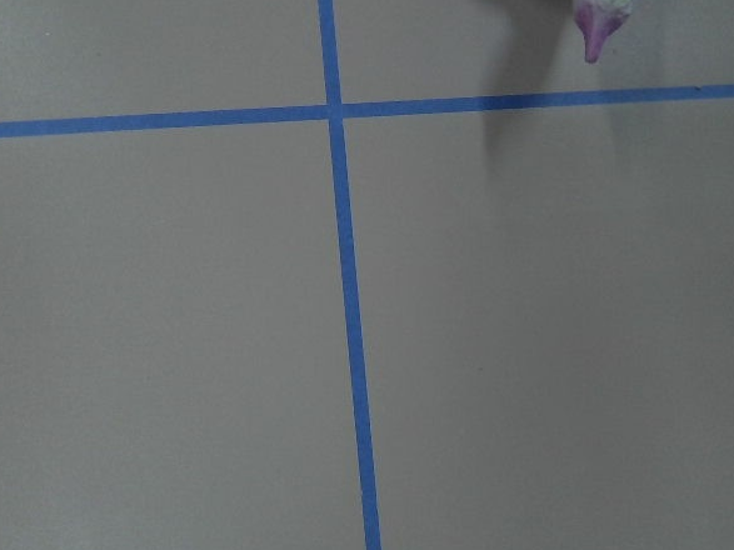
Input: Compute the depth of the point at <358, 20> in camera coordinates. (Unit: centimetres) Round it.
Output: 41 centimetres
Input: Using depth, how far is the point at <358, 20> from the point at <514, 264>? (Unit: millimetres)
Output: 205 millimetres
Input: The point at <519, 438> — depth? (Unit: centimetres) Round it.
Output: 41 centimetres
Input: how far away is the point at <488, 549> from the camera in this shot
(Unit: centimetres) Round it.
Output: 41 centimetres
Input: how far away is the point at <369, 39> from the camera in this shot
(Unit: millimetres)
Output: 409 millimetres
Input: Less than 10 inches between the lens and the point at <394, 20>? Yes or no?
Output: No
